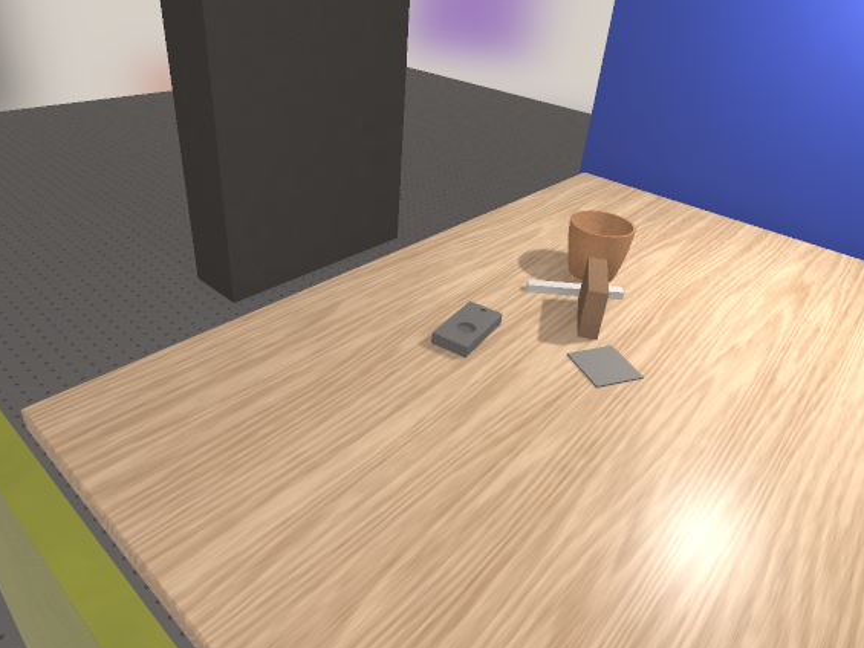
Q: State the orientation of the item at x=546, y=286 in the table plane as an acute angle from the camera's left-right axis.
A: About 2 degrees
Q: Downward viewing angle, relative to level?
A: About 34 degrees
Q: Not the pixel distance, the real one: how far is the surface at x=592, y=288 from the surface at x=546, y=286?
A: About 126 mm
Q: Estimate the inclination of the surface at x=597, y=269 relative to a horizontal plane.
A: About 0 degrees
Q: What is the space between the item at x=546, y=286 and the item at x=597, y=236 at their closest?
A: About 23 mm
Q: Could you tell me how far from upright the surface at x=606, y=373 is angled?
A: About 90 degrees
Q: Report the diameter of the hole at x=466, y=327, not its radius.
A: About 26 mm
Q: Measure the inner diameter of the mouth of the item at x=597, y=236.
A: About 93 mm
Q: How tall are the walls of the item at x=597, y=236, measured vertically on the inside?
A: About 86 mm
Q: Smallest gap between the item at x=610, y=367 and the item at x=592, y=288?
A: About 18 mm
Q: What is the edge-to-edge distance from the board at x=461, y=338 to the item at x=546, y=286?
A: About 105 mm
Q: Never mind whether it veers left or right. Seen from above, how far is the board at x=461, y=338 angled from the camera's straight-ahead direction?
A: About 30 degrees
